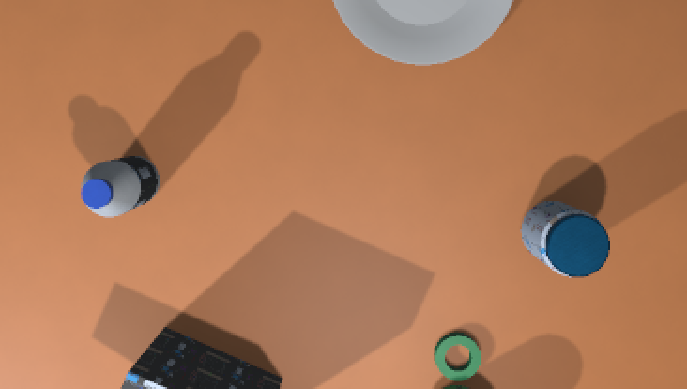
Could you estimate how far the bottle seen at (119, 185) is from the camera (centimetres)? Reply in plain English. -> 98.8 cm or so.
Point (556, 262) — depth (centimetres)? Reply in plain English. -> It's roughly 101.0 cm from the lens.
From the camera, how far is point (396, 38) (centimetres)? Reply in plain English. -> Roughly 111.3 cm from the viewpoint.
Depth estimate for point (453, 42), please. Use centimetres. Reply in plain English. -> Close to 111.1 cm.
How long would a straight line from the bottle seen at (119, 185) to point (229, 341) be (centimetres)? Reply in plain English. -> About 27.0 cm.
